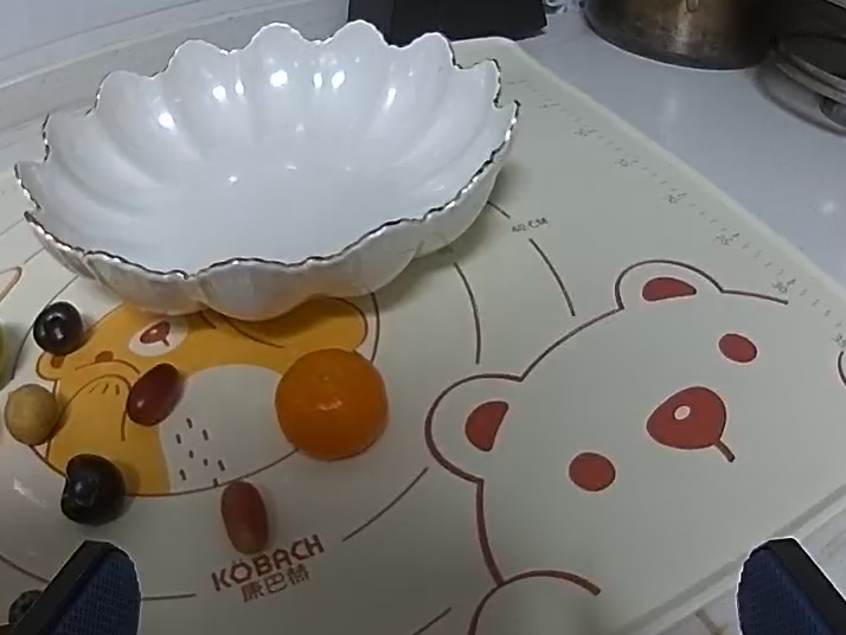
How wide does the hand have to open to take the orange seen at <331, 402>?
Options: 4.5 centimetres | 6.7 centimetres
4.5 centimetres
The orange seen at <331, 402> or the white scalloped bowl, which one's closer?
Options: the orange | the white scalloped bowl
the orange
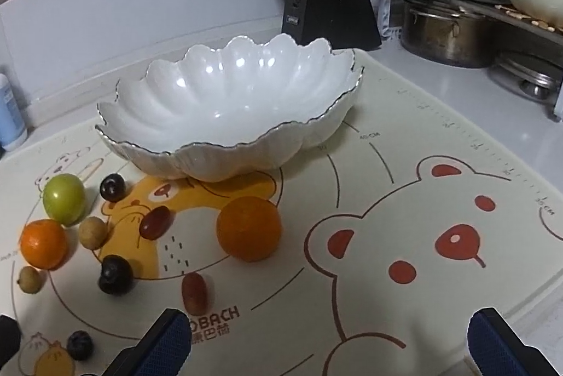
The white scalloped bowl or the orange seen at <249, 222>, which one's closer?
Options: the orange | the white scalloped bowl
the orange
